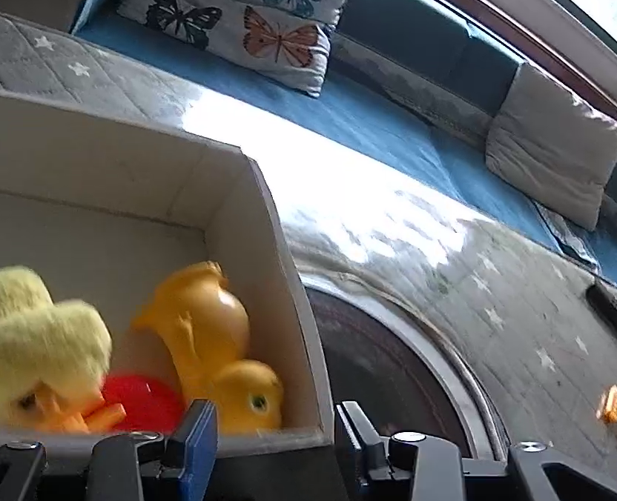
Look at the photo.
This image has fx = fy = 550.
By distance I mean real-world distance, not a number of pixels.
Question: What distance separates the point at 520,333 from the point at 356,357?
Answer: 22.0 centimetres

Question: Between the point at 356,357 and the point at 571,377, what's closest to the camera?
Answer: The point at 356,357

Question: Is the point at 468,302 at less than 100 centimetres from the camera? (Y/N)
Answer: Y

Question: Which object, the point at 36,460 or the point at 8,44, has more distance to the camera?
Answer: The point at 8,44

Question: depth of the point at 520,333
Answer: 50.5 centimetres

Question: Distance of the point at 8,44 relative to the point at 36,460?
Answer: 45.7 centimetres

